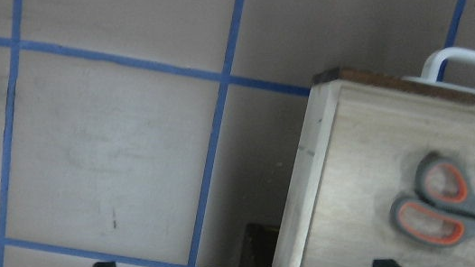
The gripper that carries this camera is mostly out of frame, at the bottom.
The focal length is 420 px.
> I need to center on the scissors. Shift left or right?
Right.
> Distance from the jaw tips to the scissors along the approach axis? Use cm.
21.7 centimeters.
